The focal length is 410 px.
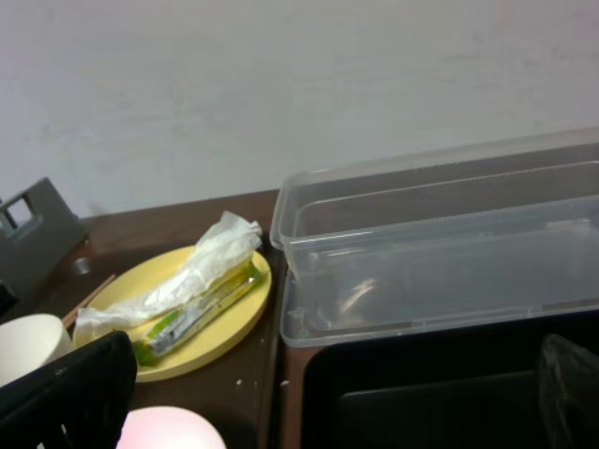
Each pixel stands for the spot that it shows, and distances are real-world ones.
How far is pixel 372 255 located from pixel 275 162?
353 millimetres

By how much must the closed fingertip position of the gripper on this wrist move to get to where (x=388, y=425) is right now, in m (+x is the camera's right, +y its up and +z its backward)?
(0.051, -0.097, -0.165)

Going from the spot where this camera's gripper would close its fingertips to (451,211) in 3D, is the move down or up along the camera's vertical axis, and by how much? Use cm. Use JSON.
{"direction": "up", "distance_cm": 4.8}

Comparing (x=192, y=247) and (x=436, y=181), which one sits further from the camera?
(x=192, y=247)

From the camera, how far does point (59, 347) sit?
0.270 m

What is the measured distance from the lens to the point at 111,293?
0.433 m

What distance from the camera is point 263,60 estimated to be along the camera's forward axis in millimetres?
550

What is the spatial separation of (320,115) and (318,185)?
8.97 inches

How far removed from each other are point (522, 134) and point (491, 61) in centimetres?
11.8

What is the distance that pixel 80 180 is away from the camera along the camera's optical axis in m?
0.657

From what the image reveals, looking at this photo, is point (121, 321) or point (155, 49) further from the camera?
point (155, 49)

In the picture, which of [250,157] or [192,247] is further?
[250,157]

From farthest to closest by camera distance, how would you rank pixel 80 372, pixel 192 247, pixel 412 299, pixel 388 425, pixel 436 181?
1. pixel 192 247
2. pixel 436 181
3. pixel 412 299
4. pixel 388 425
5. pixel 80 372

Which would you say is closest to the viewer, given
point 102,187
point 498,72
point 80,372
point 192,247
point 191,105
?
point 80,372

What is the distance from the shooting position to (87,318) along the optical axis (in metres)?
0.368

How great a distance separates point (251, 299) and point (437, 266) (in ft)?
0.604

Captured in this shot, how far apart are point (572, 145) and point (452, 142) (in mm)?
226

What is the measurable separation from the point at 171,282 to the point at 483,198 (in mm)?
322

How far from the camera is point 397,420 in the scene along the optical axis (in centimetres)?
26.0

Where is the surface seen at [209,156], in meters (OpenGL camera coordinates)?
(-0.135, 0.102, -0.622)

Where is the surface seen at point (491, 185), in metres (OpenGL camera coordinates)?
(0.187, 0.038, -0.380)

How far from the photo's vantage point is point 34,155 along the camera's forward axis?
2.104ft

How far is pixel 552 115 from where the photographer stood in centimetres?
54.8

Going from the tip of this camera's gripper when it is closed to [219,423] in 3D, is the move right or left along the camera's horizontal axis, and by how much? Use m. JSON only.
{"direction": "left", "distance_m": 0.063}

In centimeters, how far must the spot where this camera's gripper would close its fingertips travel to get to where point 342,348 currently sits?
18.9

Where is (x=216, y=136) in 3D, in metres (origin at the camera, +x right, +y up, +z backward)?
(-0.120, 0.129, -0.606)

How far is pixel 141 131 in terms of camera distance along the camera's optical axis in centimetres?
61.2
